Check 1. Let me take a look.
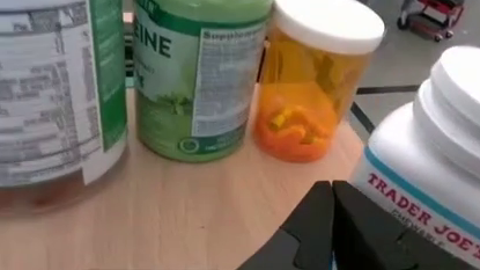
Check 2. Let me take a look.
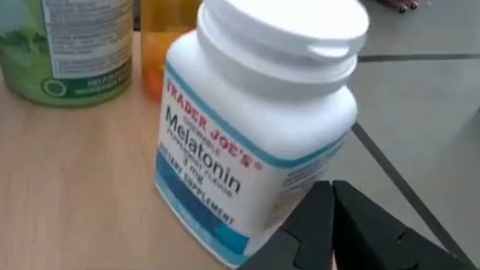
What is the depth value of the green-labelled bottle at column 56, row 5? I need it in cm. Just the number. 12.7
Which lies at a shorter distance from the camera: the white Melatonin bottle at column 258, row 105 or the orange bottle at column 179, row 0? white Melatonin bottle
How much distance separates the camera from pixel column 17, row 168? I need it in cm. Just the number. 13.4
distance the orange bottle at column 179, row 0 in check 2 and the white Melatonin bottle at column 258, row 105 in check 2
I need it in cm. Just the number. 7.0
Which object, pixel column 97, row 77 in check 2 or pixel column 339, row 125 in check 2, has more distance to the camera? pixel column 97, row 77 in check 2
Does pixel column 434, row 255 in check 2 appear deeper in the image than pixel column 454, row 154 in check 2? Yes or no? no
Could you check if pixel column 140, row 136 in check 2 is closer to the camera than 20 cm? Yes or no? yes
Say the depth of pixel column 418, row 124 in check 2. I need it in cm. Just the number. 196.7
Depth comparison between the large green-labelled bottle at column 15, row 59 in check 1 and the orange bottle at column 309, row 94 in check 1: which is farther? orange bottle
